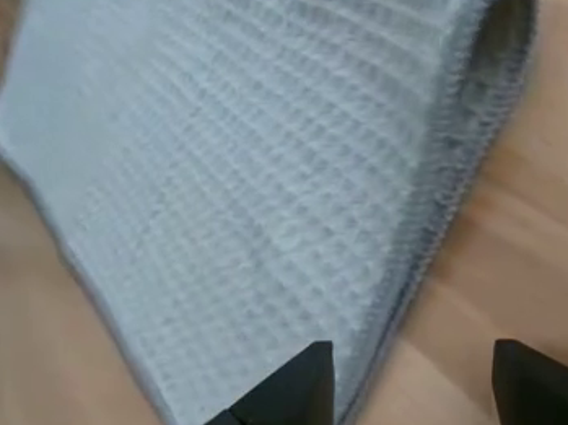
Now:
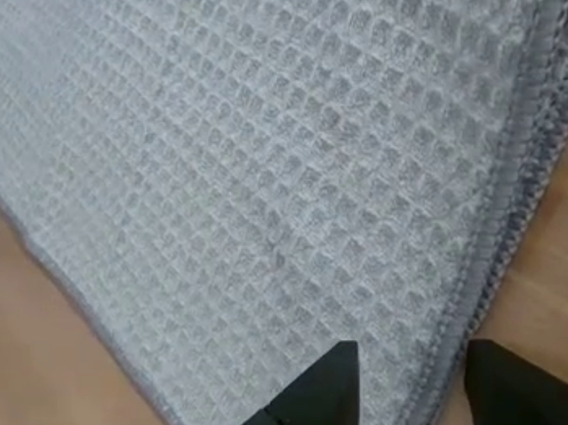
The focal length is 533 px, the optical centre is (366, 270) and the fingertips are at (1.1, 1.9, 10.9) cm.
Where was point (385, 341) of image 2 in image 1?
[330, 331]
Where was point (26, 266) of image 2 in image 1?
[59, 270]
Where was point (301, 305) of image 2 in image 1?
[271, 301]
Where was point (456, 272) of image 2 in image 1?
[383, 274]
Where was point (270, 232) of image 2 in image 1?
[255, 241]
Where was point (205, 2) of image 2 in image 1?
[231, 62]
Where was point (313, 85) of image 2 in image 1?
[300, 128]
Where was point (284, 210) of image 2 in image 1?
[267, 225]
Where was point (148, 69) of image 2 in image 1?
[181, 111]
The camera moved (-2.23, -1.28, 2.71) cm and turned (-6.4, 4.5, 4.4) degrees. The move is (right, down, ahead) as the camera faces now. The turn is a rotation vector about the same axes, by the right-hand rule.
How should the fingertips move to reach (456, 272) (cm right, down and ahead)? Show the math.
Same point in image 1: (383, 274)
Lens distortion: small
With the camera's turn undone = (383, 274) rotated by (6.4, -4.5, -4.4) degrees = (339, 215)
Parallax in x = 339 - 456 = -117 px
Pixels from centre = 339 - 366 = -27 px
Depth = (focal length * move right - pixels from centre * move ahead) / parallax = (533 * (-2.23) - (-27) * 2.71) / (-117) = (-1188.59 - (-73.17)) / (-117) = -1115.42 / (-117) = 9.5 cm
Right of the camera = (x - centre x) * depth / focal length = (456 - 366) * 9.5 / 533 = 1.6 cm
Down from the camera = (y - centre y) * depth / focal length = (272 - 270) * 9.5 / 533 = 0.0 cm
From the fingertips = (right, down, depth) - fingertips = (1.6, 0.0, 9.5) - (1.1, 1.9, 10.9) = (0.5, -1.9, -1.4) cm
Between the fingers? no
